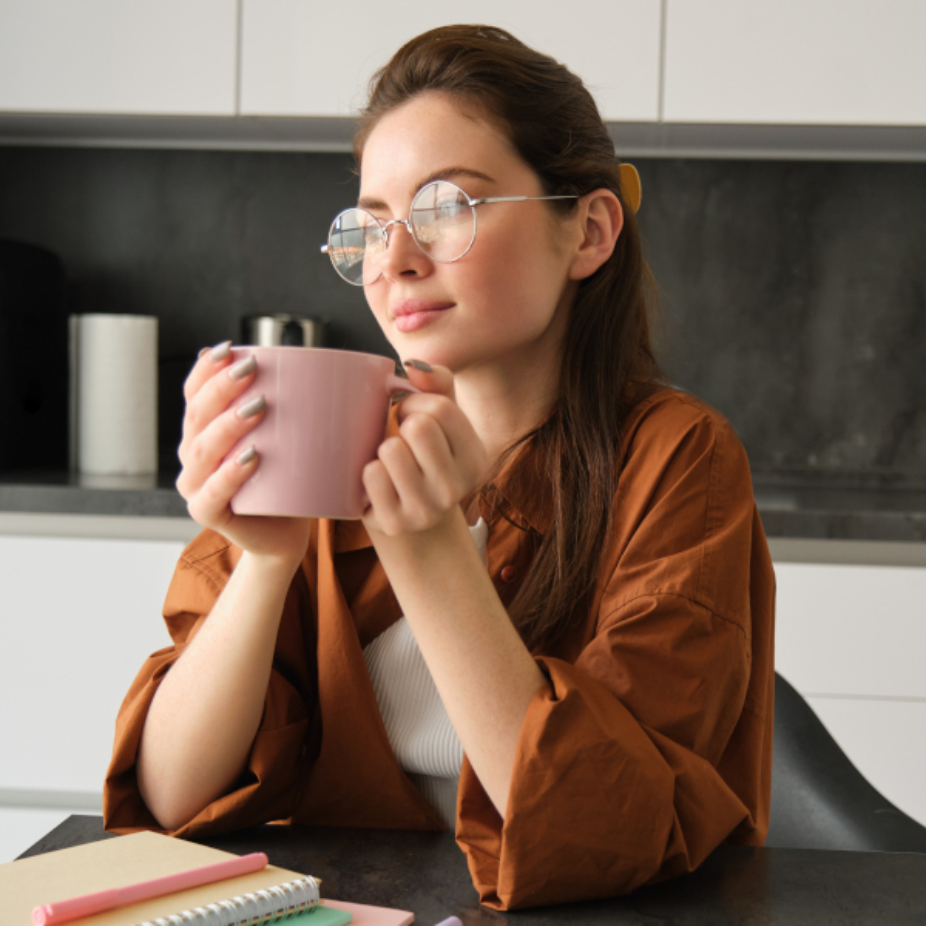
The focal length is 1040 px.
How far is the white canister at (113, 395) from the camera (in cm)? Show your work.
Edges: (113, 314), (112, 477)
Physical size ≈ 33.4 cm
Size in the image = √((113 - 112)² + (477 - 314)²) = 163 px
Distance from the camera = focal length · physical size / size in the image = 1040 · 33.4 / 163 = 213.1 cm
